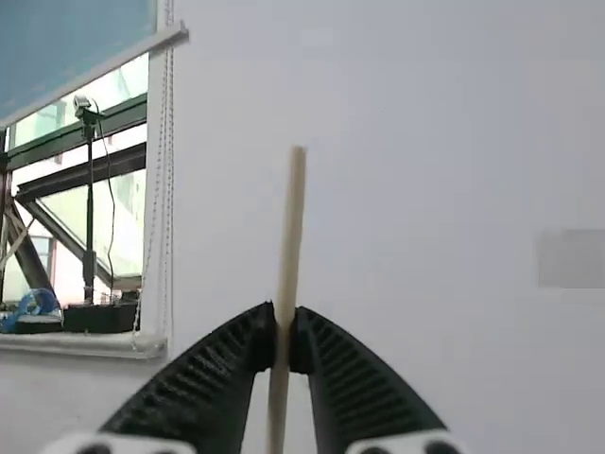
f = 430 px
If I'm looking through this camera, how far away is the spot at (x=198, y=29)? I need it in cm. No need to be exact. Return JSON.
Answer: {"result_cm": 67}
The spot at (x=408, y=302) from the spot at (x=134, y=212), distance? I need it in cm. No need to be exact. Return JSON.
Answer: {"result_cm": 59}
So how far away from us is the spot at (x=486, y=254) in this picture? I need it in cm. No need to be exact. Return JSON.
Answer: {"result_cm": 42}
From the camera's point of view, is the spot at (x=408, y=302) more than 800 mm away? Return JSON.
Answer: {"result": false}
